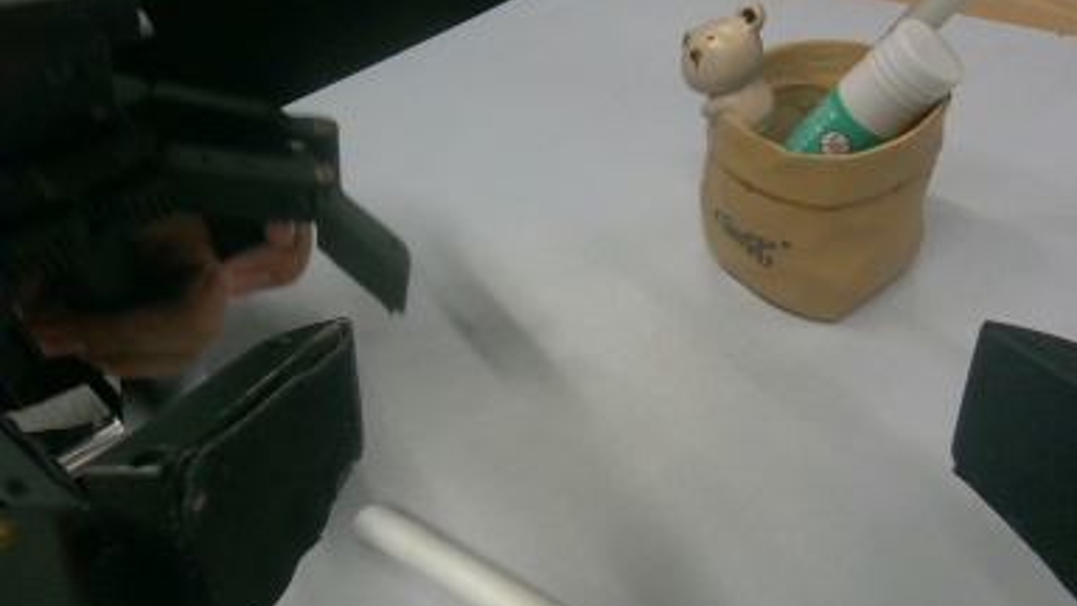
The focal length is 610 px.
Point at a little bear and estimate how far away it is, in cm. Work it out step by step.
Position in the image: (719, 46)
Opposite edges: (682, 74), (761, 66)
Apparent size = sqrt((761 - 682)^2 + (74 - 66)^2) = 79 px
Real size: about 2.5 cm
Depth = focal length * real size / apparent size = 610 * 2.5 / 79 = 19.3 cm
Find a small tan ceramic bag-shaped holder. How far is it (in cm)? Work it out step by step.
Position in the image: (811, 217)
Opposite edges: (707, 153), (921, 199)
Apparent size = sqrt((921 - 707)^2 + (199 - 153)^2) = 219 px
Real size: about 7.3 cm
Depth = focal length * real size / apparent size = 610 * 7.3 / 219 = 20.3 cm
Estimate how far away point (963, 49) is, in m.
0.340
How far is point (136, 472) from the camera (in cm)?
5.4
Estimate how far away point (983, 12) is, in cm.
39.5
